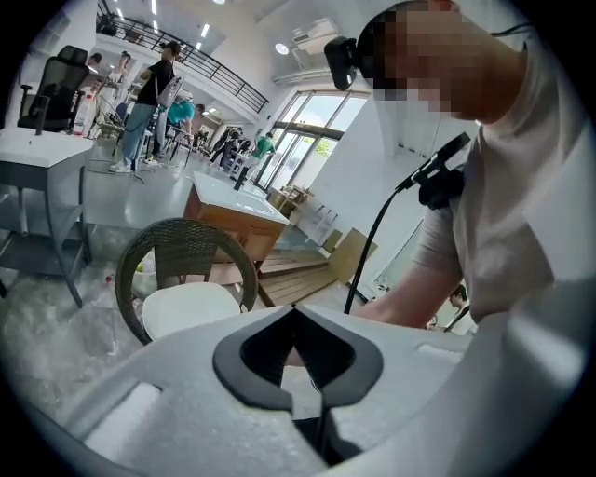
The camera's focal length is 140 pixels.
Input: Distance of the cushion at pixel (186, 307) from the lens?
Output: Roughly 0.46 metres
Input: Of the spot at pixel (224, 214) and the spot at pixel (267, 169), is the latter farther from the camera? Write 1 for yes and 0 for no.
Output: 1
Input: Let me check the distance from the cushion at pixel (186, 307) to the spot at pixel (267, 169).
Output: Roughly 5.32 metres
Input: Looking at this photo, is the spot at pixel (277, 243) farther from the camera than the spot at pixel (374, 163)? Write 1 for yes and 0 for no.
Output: 0
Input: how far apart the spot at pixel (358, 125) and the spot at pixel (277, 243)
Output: Roughly 3.46 metres
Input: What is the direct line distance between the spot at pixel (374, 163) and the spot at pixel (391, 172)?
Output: Roughly 0.41 metres
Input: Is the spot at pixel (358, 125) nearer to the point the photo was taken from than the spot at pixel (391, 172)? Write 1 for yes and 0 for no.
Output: 0
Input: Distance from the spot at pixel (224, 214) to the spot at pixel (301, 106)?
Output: Roughly 6.10 metres
